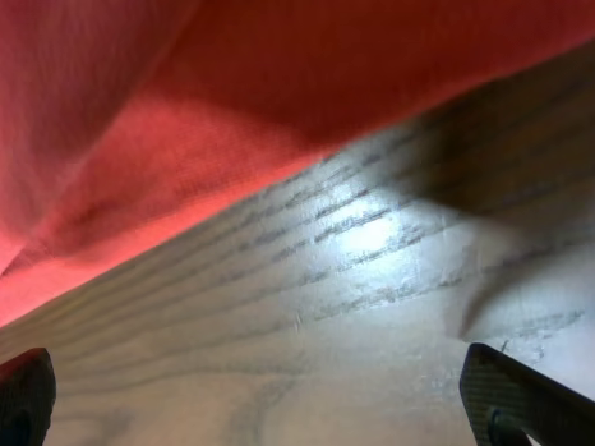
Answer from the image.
Give the sideways, vertical and forward/back distances from the fingertips to the cloth at (69, 122).
Answer:
Left 4.1 cm / up 5.4 cm / forward 2.2 cm.
